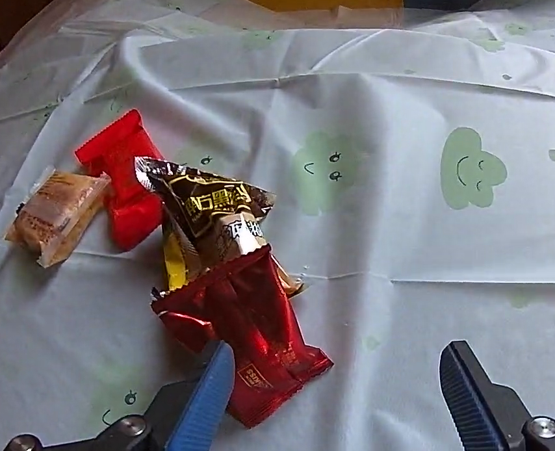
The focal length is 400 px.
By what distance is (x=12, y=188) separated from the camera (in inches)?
12.42

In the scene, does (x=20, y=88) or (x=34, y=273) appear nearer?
(x=34, y=273)

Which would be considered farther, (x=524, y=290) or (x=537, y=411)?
(x=524, y=290)

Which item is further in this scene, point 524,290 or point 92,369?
point 92,369

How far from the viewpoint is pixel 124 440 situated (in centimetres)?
6.9

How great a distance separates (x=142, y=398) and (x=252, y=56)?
288 mm

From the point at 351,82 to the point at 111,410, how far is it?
0.896 ft

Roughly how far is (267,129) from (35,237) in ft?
0.594

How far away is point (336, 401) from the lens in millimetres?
175

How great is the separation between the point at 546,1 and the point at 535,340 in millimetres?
679

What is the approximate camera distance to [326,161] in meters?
0.256

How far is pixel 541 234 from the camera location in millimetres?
198

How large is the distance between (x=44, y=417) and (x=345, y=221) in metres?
0.221

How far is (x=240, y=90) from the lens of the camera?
1.028ft

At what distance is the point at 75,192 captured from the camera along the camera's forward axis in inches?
10.02

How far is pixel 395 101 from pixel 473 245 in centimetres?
12.5

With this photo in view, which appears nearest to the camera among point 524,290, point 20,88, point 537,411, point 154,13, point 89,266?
point 537,411

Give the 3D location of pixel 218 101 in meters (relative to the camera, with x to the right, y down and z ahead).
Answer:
(-0.049, -0.099, 0.310)

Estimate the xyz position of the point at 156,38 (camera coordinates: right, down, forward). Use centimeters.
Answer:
(-15.0, -22.2, 42.9)

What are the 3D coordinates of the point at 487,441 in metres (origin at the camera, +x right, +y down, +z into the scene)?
(0.043, 0.046, 0.067)

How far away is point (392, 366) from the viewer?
0.586 feet

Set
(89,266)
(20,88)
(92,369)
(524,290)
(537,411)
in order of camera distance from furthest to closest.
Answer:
(20,88)
(89,266)
(92,369)
(524,290)
(537,411)

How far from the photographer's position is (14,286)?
0.251m
